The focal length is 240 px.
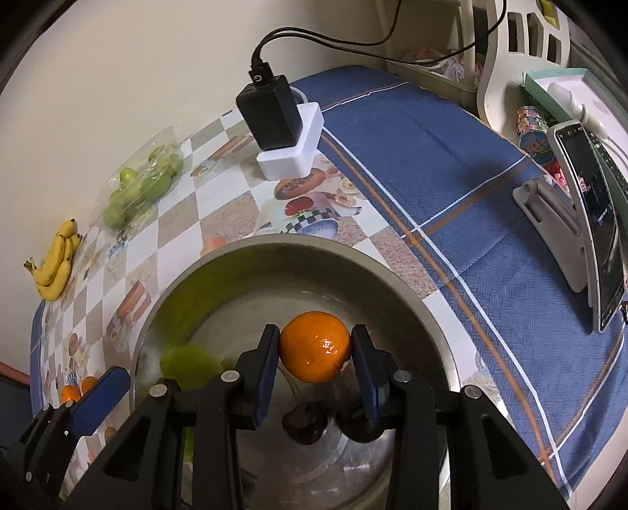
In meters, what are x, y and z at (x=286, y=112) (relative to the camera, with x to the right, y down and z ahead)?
(-0.023, -0.137, 0.176)

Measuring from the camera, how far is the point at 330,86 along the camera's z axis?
31.7cm

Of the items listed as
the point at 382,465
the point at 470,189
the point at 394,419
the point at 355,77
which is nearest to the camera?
the point at 394,419

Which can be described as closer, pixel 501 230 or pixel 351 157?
pixel 501 230

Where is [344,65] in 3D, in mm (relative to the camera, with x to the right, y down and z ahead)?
(66, -425, 362)

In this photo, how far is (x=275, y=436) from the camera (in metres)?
0.134

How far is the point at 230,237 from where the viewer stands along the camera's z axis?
0.216 meters

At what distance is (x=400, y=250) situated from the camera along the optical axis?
0.544 feet

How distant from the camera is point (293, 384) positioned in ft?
0.484

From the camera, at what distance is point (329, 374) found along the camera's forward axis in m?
0.106

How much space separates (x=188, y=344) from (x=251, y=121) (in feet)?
0.659

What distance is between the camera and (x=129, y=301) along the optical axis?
0.224 m

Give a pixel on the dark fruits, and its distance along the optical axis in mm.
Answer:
[304,422], 116 mm

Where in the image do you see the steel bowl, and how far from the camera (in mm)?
[412,298], 119 mm

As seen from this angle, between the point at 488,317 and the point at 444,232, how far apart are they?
2.84 inches

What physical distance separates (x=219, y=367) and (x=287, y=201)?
0.154 metres

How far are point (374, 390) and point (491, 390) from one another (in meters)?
0.106

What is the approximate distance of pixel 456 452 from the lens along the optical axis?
2.01 inches

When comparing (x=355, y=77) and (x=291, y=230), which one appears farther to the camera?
(x=355, y=77)

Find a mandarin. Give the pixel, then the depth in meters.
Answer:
(314, 346), 0.105 meters
